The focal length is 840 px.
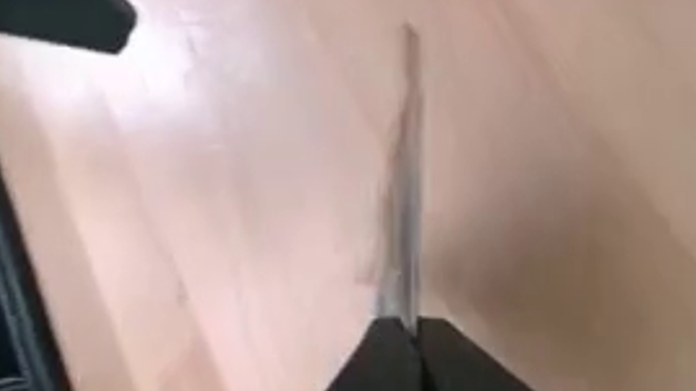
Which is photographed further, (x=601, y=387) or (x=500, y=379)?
(x=601, y=387)

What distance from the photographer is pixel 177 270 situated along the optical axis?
10.20 inches

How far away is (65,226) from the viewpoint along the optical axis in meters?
0.312

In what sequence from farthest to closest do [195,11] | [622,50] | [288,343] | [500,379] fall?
1. [195,11]
2. [288,343]
3. [622,50]
4. [500,379]

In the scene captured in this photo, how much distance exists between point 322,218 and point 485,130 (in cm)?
5.4

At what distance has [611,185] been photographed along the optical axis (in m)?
0.154

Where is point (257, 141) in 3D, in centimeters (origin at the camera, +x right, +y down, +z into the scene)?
(-2.5, -1.5, 22.8)

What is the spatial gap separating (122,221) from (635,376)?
0.184m

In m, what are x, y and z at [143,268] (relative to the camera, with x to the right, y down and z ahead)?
(-0.067, 0.024, 0.273)

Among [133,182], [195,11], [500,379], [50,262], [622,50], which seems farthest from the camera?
[50,262]

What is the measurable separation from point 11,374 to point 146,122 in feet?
0.463

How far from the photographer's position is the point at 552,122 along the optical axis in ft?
0.533

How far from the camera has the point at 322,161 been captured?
21.0cm

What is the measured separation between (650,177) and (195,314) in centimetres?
14.9

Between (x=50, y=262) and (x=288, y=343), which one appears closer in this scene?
(x=288, y=343)

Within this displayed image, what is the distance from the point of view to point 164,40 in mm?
260

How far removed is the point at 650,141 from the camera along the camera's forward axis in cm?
14.8

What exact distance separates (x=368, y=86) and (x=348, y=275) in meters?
0.046

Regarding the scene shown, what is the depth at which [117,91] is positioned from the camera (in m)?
0.282

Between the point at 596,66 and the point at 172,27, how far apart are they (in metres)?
0.144

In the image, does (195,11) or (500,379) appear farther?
(195,11)

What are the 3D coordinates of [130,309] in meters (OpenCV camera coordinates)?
(-0.073, 0.038, 0.280)

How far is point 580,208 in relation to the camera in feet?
0.521
